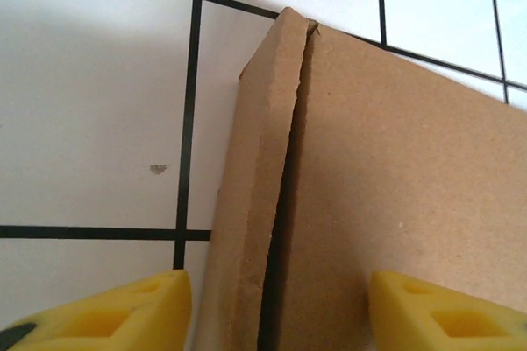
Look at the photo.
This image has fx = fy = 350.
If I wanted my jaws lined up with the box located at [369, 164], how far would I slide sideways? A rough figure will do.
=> Probably 1 in right.
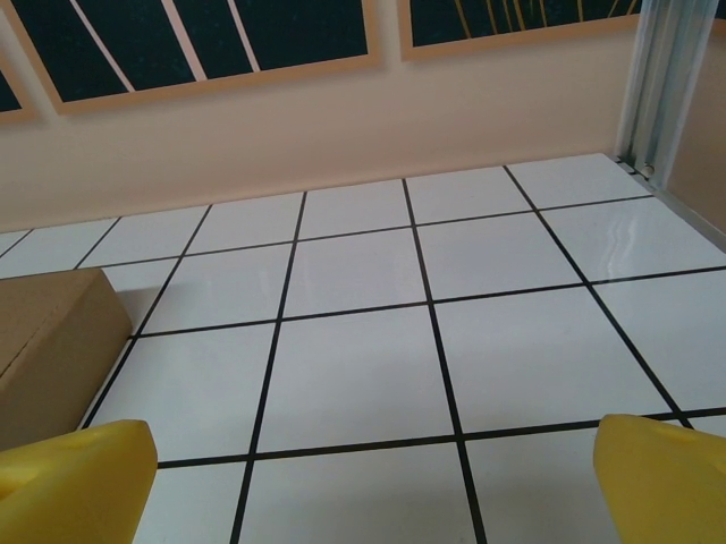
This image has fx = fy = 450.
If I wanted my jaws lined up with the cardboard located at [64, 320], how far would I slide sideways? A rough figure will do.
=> Probably 7 in left.
